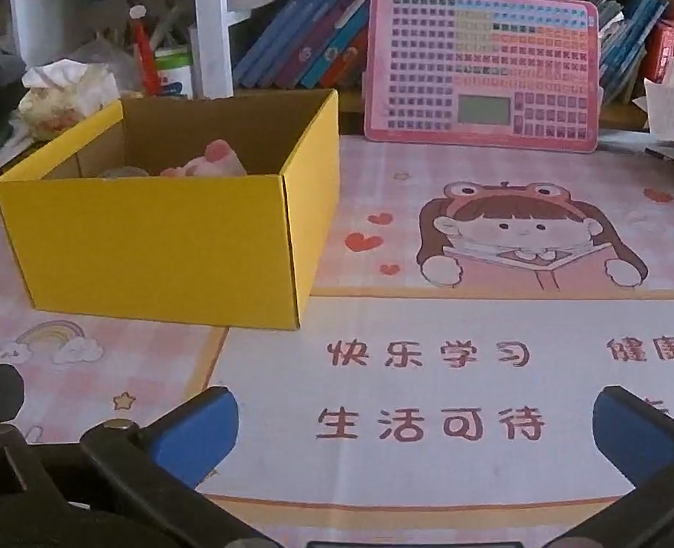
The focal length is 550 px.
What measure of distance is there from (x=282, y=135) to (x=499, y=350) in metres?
0.30

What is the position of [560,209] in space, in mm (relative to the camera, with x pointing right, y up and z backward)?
(232, 68, -541)

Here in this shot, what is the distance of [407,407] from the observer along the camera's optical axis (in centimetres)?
32.7

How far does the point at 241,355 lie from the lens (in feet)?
1.23

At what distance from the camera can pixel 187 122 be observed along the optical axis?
0.54m

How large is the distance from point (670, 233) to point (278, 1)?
0.63 m

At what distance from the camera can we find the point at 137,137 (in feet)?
1.82

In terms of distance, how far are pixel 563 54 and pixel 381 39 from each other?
0.814ft

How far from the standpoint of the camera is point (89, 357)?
37.7 centimetres

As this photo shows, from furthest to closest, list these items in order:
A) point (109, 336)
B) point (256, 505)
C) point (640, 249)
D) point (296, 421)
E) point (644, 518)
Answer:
point (640, 249)
point (109, 336)
point (296, 421)
point (256, 505)
point (644, 518)

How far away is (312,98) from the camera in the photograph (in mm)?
507

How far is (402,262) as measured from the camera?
467 millimetres

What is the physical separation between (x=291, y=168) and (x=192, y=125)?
9.33 inches

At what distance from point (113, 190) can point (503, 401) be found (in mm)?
288

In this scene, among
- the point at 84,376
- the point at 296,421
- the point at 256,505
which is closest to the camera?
the point at 256,505

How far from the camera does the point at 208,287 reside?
0.38 m

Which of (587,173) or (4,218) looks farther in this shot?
(587,173)

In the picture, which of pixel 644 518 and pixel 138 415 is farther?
pixel 138 415

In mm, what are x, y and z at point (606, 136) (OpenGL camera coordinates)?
(369, 192, -684)

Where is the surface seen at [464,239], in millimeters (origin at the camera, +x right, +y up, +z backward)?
(116, 31, -493)

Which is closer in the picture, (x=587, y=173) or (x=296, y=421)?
(x=296, y=421)

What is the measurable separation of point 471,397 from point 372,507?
0.10 metres

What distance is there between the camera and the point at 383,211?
1.790 feet
